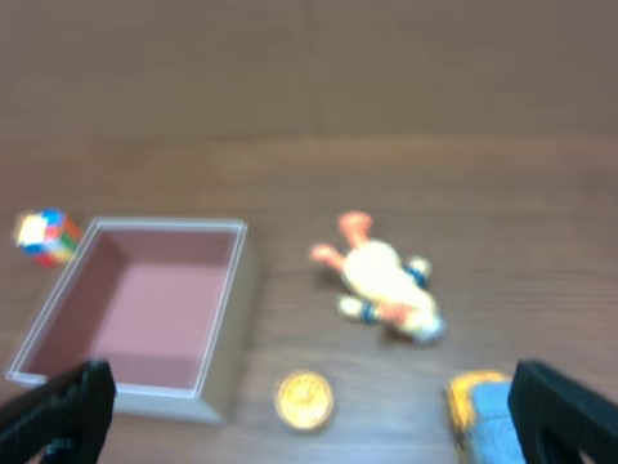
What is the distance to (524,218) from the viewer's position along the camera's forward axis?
0.54 meters

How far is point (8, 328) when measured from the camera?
0.54m

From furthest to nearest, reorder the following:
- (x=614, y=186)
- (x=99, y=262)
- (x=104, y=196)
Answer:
1. (x=104, y=196)
2. (x=614, y=186)
3. (x=99, y=262)

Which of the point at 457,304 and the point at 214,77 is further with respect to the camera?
the point at 214,77

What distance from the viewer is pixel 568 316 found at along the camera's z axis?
450 millimetres

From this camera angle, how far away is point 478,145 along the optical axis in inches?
25.00

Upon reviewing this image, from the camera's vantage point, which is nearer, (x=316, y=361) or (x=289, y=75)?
(x=316, y=361)

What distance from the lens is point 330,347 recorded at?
1.523 ft

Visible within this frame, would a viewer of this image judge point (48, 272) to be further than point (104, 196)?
No

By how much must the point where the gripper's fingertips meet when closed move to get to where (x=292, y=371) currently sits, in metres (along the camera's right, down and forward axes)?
(-0.016, 0.117, 0.358)

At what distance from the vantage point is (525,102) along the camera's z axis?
0.59m

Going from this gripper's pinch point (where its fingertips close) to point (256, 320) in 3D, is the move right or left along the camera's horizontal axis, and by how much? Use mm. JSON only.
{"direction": "left", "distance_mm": 61}

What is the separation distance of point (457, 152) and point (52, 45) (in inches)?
24.80

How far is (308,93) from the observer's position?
2.063ft

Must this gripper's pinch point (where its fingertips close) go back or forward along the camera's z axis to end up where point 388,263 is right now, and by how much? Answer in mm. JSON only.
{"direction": "forward", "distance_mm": 359}

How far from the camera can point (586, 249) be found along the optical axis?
19.64 inches

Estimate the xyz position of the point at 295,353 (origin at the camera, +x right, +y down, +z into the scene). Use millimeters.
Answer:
(-15, 135, 465)

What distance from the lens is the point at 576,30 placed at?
0.51m

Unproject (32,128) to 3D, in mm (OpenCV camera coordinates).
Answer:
(-507, -190, 756)

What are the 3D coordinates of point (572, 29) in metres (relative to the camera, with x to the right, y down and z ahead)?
(0.323, -0.249, 0.509)

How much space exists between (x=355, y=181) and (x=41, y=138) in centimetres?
60.1

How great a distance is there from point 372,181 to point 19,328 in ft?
1.69

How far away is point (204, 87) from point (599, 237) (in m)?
0.58

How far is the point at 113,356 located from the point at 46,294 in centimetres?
15.8

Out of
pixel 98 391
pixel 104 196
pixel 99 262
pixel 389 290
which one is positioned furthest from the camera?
pixel 104 196

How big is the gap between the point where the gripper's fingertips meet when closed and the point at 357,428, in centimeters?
35.4

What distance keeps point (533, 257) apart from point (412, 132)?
0.27 meters
